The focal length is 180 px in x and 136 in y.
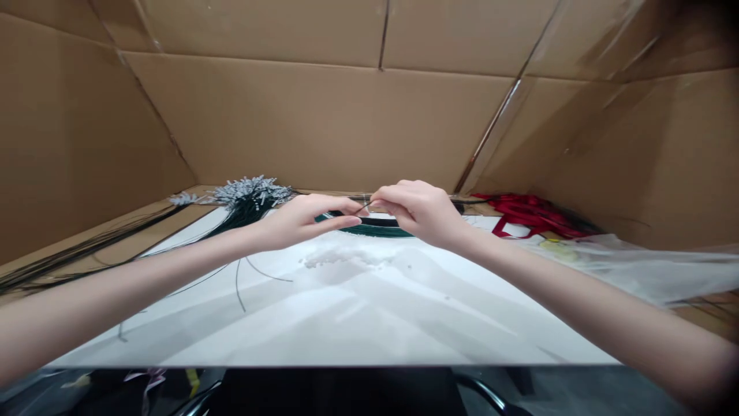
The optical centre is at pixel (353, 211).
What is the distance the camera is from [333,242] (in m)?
0.401

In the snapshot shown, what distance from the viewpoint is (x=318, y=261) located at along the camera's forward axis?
346 millimetres

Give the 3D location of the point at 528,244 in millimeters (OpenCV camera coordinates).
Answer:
(396, 99, 411)

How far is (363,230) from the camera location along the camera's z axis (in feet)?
1.489

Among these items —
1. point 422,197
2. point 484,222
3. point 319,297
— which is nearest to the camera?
point 422,197

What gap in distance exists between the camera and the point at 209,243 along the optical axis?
0.173m

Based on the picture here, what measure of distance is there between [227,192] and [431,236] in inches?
22.40

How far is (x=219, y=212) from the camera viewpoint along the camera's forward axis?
49.9 cm

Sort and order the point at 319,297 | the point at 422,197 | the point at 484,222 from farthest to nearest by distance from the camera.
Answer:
the point at 484,222 > the point at 319,297 > the point at 422,197

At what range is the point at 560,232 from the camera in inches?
18.82

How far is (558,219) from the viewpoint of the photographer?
1.719 ft

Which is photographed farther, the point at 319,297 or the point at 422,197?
the point at 319,297

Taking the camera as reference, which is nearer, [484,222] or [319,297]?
[319,297]

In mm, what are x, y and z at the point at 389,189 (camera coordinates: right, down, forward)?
(37, -30, 185)

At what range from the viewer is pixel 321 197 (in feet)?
0.651

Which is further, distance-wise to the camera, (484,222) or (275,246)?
(484,222)

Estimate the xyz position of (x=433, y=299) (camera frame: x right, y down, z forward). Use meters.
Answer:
(0.126, 0.183, 0.287)

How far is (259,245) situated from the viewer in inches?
6.98

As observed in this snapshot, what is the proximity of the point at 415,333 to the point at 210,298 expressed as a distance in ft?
0.969

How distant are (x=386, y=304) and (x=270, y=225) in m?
0.231

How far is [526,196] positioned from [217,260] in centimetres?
84.9

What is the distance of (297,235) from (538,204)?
31.41 inches

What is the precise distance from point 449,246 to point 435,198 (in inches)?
2.64
